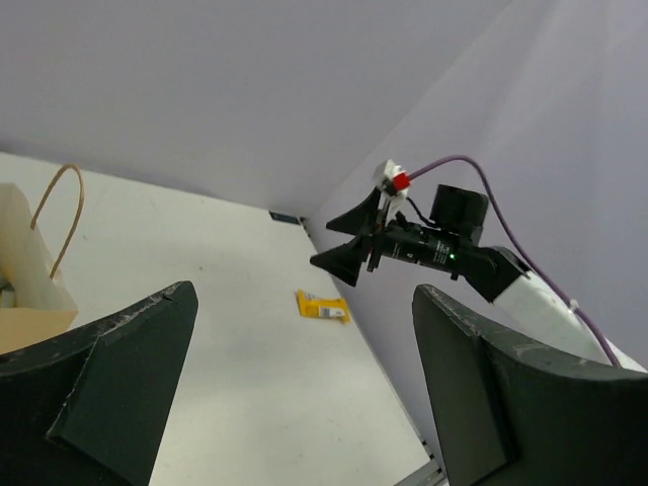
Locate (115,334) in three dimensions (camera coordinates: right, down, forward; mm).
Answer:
(-47, 21, 93)

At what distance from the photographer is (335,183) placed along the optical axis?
112.3cm

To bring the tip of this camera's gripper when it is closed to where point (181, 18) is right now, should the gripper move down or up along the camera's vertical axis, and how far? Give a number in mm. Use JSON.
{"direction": "up", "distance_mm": 373}

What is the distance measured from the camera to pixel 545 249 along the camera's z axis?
2.511 feet

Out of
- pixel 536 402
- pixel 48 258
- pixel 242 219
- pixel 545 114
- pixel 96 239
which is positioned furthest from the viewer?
pixel 242 219

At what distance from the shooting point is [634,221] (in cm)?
67.1

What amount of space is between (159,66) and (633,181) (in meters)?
0.829

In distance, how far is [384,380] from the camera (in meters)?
0.907

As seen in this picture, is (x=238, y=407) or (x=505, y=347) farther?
(x=238, y=407)

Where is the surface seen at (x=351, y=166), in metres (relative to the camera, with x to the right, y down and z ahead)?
(0.097, -0.220, 1.088)

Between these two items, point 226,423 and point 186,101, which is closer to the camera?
point 226,423

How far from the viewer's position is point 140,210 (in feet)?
2.509

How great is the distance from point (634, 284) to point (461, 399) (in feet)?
2.487

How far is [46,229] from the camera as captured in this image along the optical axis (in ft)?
1.991

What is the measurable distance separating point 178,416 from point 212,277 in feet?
0.925

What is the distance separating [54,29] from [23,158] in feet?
0.754

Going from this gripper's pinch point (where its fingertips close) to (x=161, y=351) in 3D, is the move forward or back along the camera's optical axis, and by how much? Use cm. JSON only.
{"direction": "back", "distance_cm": 3.1}

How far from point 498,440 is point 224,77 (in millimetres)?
759

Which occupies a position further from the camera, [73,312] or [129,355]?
[73,312]

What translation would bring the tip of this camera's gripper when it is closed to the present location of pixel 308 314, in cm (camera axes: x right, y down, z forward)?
(-1.2, 13.2, 73.0)

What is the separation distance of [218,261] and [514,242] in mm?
563

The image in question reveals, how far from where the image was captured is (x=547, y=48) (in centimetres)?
79.1

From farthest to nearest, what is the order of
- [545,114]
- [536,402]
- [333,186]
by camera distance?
[333,186], [545,114], [536,402]

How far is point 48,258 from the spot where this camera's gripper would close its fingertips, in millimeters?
317

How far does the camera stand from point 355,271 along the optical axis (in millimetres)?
581

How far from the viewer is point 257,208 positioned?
1.048 m

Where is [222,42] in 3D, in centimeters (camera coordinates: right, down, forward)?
(-15.9, -34.7, 66.8)
